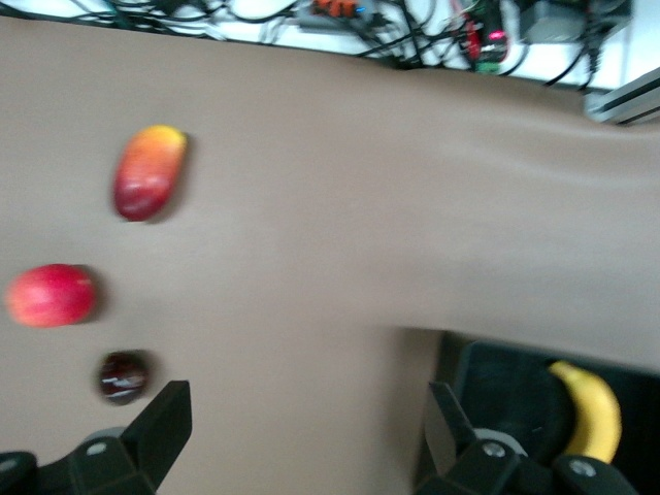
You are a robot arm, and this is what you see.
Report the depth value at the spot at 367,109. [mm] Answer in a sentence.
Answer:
Seen from the camera, the spot at 367,109 lies at a depth of 515mm.
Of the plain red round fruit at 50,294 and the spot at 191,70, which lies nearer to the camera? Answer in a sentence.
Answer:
For the plain red round fruit at 50,294 versus the spot at 191,70, closer to the camera is the plain red round fruit at 50,294.
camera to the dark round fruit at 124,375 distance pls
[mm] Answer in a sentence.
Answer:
The camera sees the dark round fruit at 124,375 at a depth of 457mm.
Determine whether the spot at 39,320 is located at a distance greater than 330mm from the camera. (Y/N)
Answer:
Y
